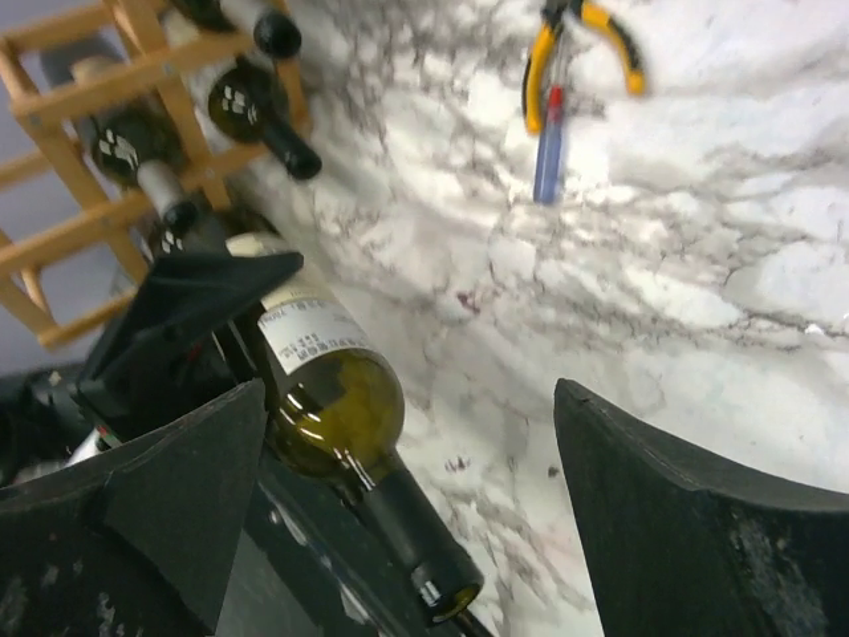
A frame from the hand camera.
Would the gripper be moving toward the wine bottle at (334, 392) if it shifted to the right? no
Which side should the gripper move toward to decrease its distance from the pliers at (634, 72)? right
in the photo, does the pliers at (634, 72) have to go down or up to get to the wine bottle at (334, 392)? down
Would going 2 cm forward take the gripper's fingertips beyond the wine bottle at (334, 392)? no
